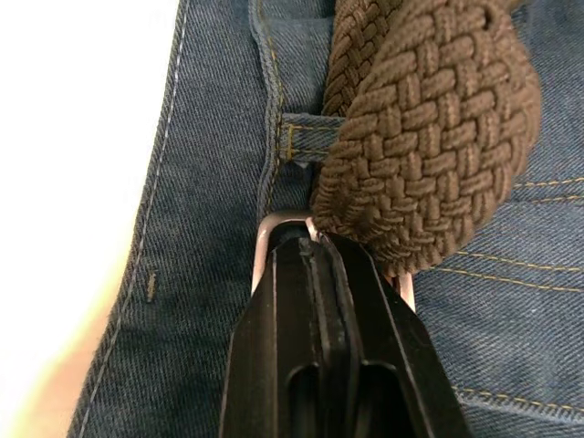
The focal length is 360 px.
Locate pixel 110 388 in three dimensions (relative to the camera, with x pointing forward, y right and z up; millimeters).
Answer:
(84, -43, -41)

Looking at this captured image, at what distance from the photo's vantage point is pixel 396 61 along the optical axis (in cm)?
6.2

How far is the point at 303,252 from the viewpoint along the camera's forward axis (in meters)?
0.074

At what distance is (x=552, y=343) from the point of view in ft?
0.300

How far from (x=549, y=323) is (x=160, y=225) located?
0.107m

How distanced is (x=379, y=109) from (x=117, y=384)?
85mm

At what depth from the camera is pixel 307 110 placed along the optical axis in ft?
0.334

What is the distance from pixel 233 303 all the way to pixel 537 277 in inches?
3.26

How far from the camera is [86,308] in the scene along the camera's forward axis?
0.094 metres

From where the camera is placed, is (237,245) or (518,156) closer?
(518,156)

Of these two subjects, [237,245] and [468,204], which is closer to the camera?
[468,204]

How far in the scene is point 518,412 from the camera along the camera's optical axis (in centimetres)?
8.6

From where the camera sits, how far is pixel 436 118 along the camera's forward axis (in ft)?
0.201

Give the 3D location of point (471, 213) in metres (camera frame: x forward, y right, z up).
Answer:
(0.064, 0.033, 0.000)

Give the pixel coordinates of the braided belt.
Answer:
[430, 155]

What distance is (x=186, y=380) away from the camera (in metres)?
0.086

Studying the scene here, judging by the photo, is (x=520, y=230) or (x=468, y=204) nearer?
(x=468, y=204)

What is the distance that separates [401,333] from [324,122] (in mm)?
58
